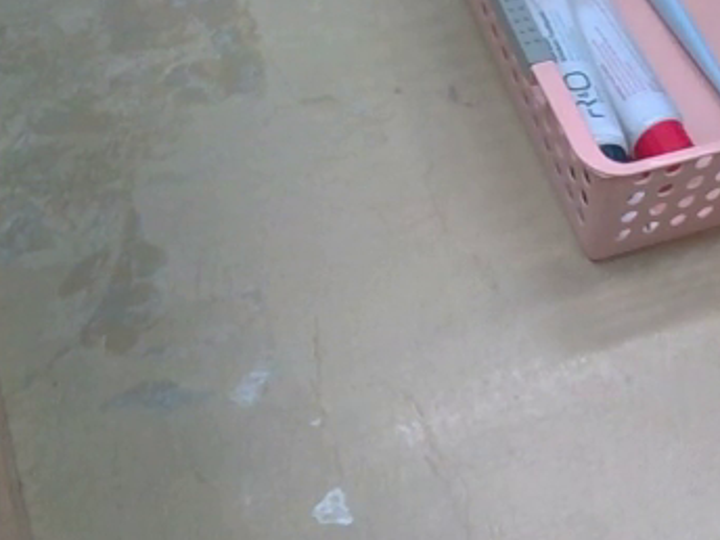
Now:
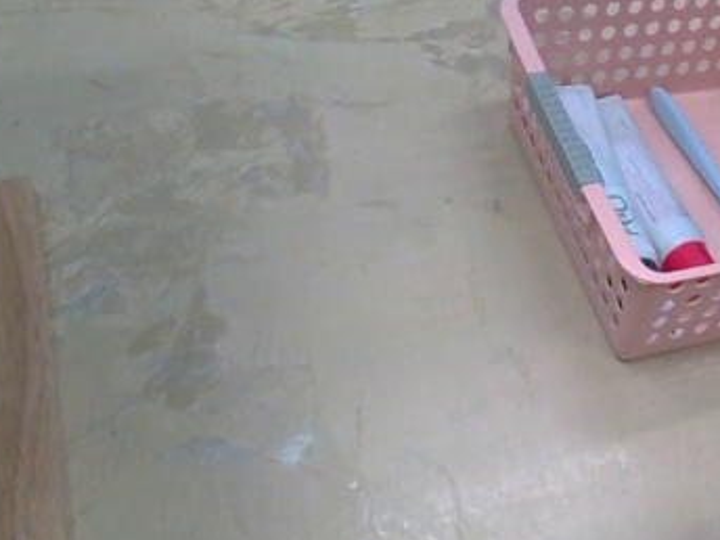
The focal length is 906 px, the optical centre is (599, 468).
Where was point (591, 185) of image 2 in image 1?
[542, 63]
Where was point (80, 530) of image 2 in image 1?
[30, 492]
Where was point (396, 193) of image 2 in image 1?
[339, 86]
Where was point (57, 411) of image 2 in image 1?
out of view
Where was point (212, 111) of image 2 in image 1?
[126, 5]
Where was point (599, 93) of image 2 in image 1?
out of view
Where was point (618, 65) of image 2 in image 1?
out of view
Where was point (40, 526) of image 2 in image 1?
out of view
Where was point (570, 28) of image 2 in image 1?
out of view
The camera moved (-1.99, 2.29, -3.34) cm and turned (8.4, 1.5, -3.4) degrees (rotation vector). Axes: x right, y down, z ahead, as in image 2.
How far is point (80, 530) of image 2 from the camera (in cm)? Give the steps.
In image 1: (30, 492)
Lens distortion: too large to triangulate
Depth by eye ≈ 40.2 cm
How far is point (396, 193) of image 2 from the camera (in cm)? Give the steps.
In image 1: (339, 86)
Lens distortion: small
Without the rotation = (339, 86) rotated by (-8.4, -1.5, 3.4) degrees = (345, 218)
Shift in x = 345 − 396 = -51 px
Pixels from centre = 345 − 599 = -254 px
Depth = (focal length × move right − pixels from centre × move ahead) ÷ shift = (906 × (-1.99) − (-254) × (-3.34)) ÷ (-51) = (-1802.94 − 848.36) ÷ (-51) = -2651.3 ÷ (-51) = 52.0 cm
